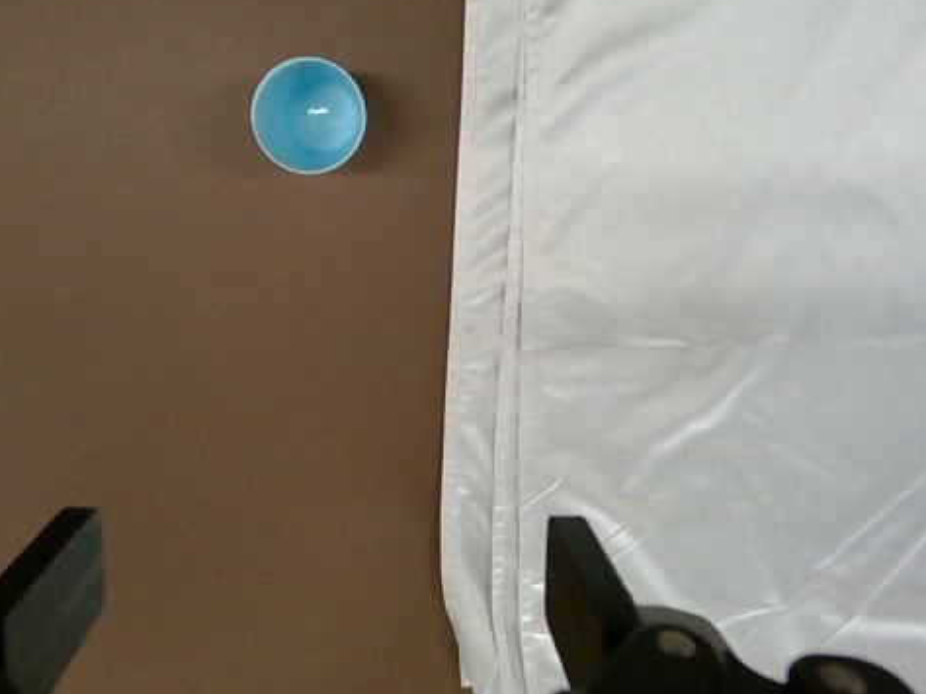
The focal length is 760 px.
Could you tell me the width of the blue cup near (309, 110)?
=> ~8.4 cm
